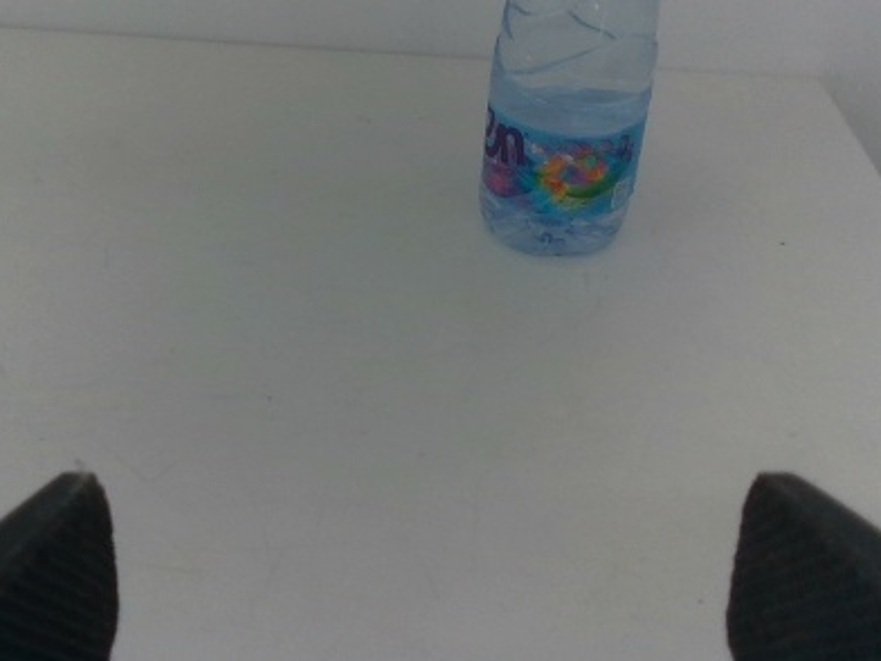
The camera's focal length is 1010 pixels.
<question>Tell me if the tool tip is pointed at the bottle at (574,64) with no more than 4.3 cm of miss. Yes or no?</question>
<answer>no</answer>
<question>Teleop check — nudging the hand 16 cm forward, would it still be short of the bottle at (574,64)? Yes or no?</question>
<answer>yes</answer>
